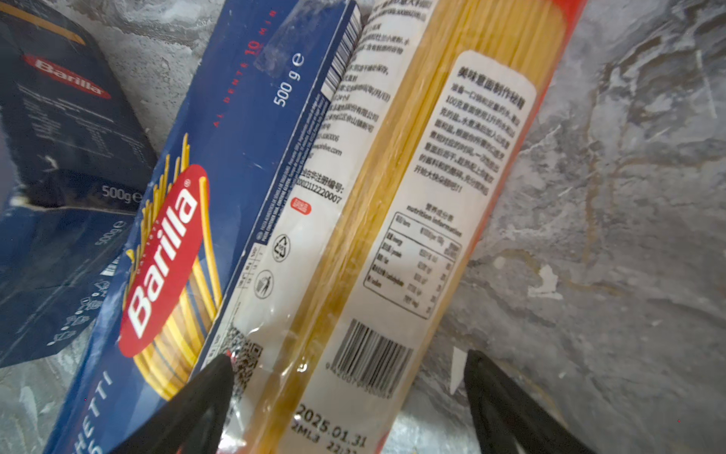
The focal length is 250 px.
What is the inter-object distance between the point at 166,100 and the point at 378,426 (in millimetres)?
223

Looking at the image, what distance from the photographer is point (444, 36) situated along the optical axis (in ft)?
0.32

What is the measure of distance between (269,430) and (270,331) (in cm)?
3.4

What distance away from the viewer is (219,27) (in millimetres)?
126

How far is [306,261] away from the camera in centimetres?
9.9

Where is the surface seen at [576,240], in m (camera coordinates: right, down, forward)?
(0.095, 0.007, 0.104)

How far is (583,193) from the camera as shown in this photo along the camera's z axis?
0.10 m

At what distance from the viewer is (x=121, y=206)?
0.13 metres

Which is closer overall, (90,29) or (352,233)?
(352,233)

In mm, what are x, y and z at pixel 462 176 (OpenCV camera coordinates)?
(43, -16, 94)

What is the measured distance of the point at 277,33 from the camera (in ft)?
0.36

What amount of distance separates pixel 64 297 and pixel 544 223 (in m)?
0.25

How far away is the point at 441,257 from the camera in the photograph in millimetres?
95

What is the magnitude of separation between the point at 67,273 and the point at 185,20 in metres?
0.17

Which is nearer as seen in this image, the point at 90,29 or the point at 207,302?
the point at 207,302

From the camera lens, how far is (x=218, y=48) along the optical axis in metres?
0.12
